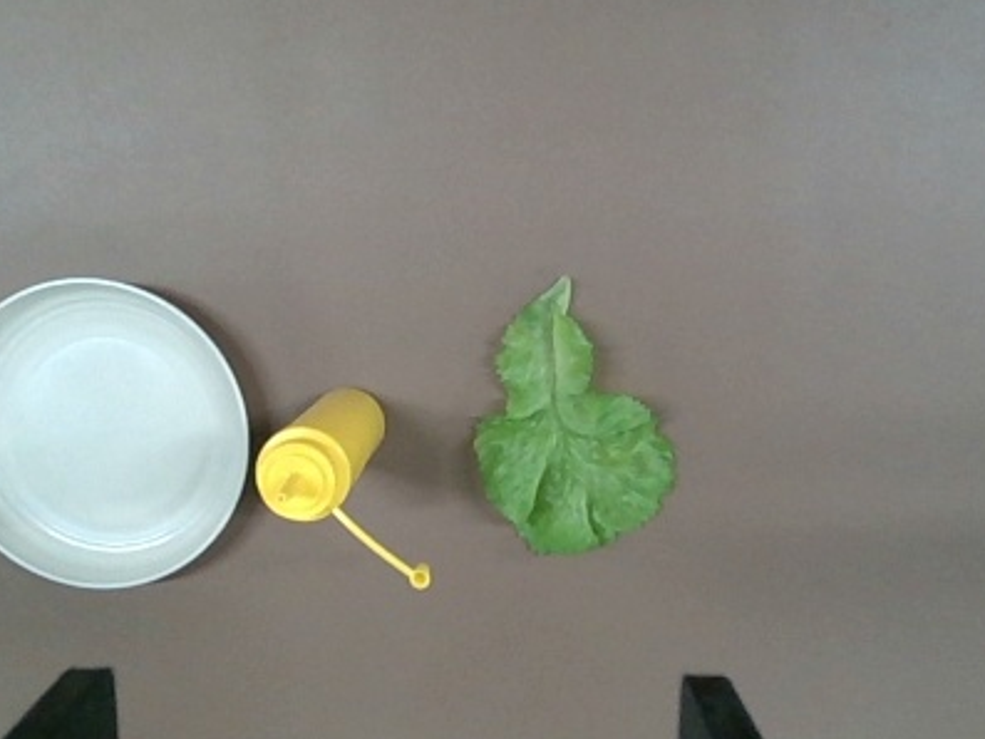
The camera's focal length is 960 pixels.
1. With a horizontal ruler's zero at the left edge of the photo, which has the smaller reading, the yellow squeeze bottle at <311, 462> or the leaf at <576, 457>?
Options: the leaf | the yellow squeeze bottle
the yellow squeeze bottle
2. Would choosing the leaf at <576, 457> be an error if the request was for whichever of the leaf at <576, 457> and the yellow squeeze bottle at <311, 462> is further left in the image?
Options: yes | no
yes
